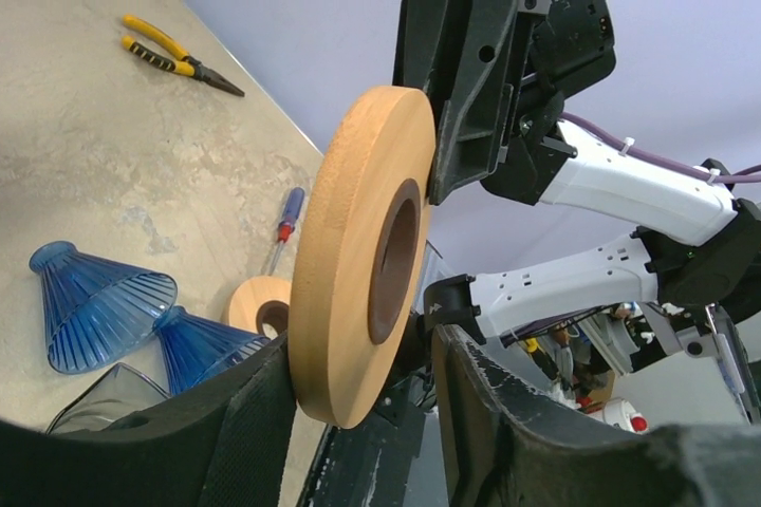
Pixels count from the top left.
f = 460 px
the round wooden collar @ (363, 240) depth estimate - 120 millimetres
